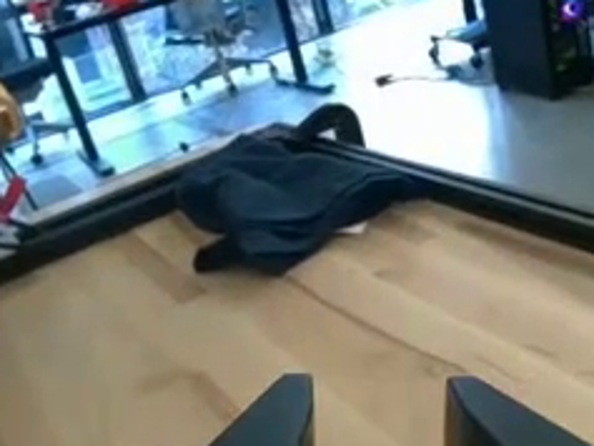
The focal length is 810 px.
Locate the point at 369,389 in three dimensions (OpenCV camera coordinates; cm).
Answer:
(3.8, 8.7, 42.1)

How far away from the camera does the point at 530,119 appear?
366.3cm

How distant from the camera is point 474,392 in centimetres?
9.8

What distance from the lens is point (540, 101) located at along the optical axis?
3848 millimetres

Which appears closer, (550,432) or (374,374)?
(550,432)

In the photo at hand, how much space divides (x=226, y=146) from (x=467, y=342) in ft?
1.476

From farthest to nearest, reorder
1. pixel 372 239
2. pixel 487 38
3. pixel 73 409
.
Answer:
1. pixel 487 38
2. pixel 372 239
3. pixel 73 409

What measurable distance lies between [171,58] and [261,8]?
661 mm

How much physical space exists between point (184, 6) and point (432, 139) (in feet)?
7.179

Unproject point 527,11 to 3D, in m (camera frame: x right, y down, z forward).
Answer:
(1.055, -0.963, 3.749)

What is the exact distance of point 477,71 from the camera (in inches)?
180.56

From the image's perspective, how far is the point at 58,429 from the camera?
18.33 inches

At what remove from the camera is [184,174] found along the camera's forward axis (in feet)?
2.744

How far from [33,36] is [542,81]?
2.942 metres

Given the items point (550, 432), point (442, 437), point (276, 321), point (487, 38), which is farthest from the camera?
point (487, 38)

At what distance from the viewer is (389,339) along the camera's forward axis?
1.515 feet

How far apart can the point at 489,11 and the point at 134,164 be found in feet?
6.645

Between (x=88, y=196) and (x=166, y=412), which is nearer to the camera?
(x=166, y=412)

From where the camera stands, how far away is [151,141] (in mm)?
4822

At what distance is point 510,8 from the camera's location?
3.849 metres

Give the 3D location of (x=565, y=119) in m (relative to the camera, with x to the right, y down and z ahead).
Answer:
(1.163, -0.448, 3.529)

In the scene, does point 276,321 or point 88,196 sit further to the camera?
point 88,196

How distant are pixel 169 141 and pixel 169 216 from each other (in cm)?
404.2
